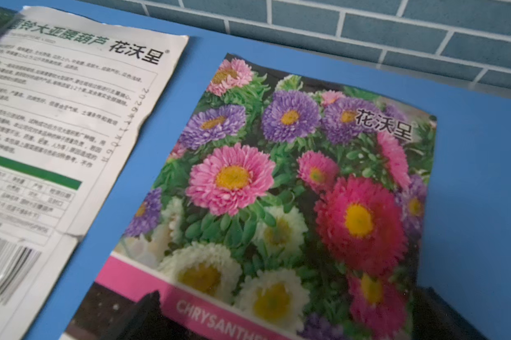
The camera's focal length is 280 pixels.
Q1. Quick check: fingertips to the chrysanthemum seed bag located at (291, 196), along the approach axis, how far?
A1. The chrysanthemum seed bag located at (291, 196) is 3.4 centimetres ahead.

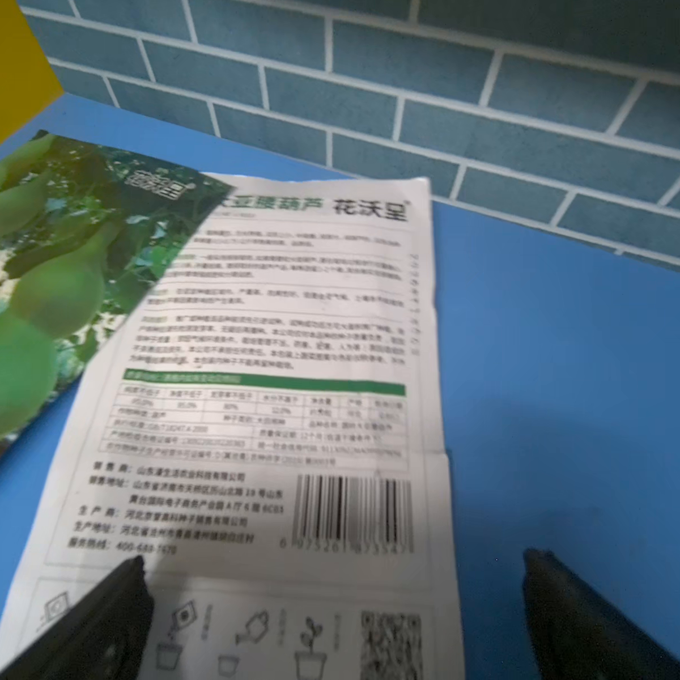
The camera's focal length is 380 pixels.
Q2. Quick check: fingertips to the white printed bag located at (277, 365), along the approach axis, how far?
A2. The white printed bag located at (277, 365) is 4.9 centimetres ahead.

